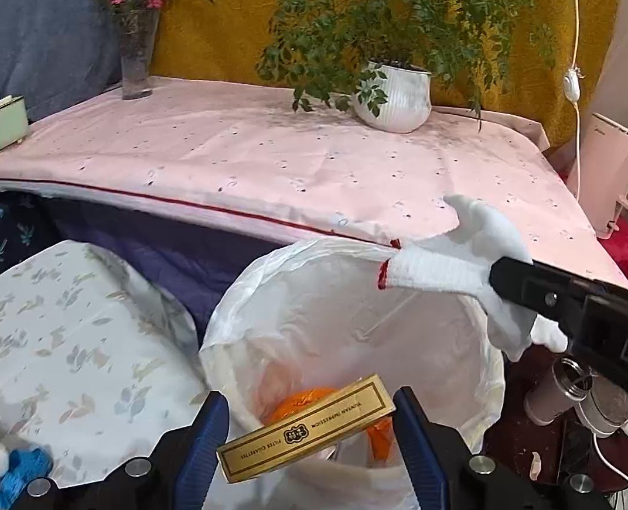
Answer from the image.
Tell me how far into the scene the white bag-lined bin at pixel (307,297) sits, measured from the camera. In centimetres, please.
39.9 centimetres.
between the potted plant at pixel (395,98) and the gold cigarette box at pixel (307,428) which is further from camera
The potted plant.
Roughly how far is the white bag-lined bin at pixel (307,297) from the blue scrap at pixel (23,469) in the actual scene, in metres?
0.326 metres.
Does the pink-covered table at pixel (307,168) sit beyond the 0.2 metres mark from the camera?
Yep.
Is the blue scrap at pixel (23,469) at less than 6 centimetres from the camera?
Nope.
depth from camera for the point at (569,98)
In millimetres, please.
505 millimetres.
